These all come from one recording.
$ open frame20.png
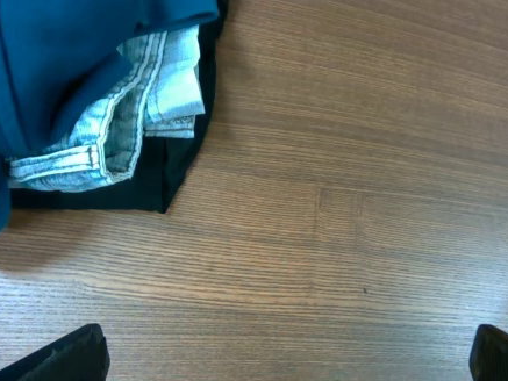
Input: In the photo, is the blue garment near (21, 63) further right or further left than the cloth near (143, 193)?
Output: Left.
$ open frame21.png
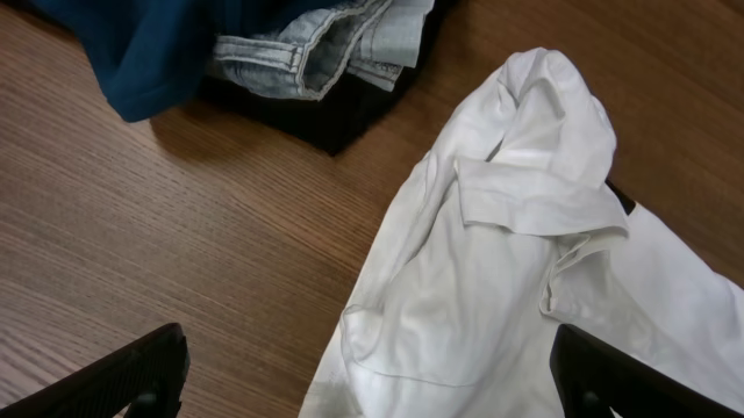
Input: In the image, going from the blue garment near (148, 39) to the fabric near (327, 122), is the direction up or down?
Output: Down.
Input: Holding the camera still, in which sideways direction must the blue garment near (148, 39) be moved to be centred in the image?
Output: Right.
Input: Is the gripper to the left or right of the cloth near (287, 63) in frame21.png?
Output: Right.
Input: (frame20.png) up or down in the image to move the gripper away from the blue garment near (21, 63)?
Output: Down.
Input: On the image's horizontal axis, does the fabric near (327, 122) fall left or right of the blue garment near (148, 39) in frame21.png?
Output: Right.
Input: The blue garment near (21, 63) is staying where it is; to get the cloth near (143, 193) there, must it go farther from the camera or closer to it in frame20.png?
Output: Closer.
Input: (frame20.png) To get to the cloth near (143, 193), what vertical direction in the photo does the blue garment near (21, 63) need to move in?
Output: Down.
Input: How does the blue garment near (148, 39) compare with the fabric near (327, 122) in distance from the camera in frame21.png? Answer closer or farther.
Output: Closer.
